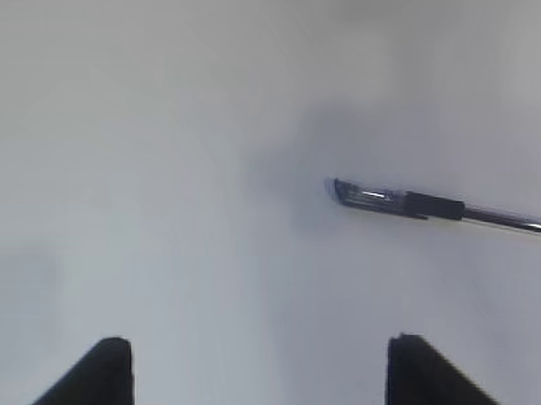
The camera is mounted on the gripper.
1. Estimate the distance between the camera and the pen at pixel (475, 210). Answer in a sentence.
Measured from the camera, the pen at pixel (475, 210) is 33.8 cm away.
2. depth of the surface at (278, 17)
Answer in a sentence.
The distance from the camera to the surface at (278, 17) is 35.9 cm.
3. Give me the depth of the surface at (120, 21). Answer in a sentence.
Along the camera's viewing axis, the surface at (120, 21) is 35.1 cm out.
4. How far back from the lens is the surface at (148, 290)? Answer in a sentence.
From the viewpoint of this photo, the surface at (148, 290) is 31.7 cm away.
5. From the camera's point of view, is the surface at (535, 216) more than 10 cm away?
Yep.
